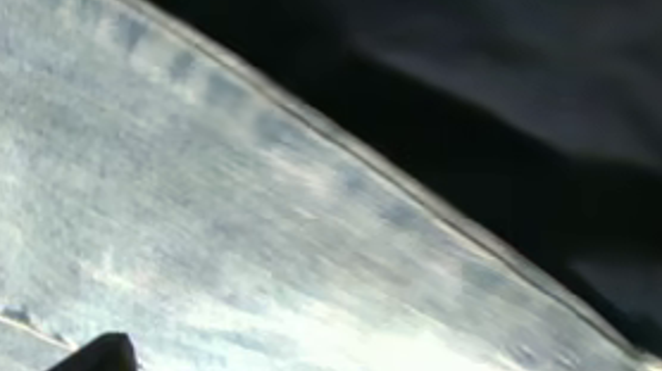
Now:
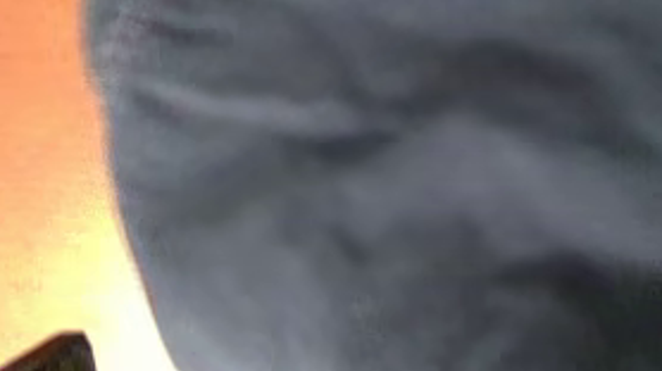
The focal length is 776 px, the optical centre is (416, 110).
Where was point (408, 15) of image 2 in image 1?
out of view
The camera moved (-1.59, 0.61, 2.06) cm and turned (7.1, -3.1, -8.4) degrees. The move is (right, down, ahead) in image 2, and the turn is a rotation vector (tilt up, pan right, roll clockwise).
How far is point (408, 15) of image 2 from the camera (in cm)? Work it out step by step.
Match in image 1: out of view, so can't triangulate
Depth ≈ 21.9 cm
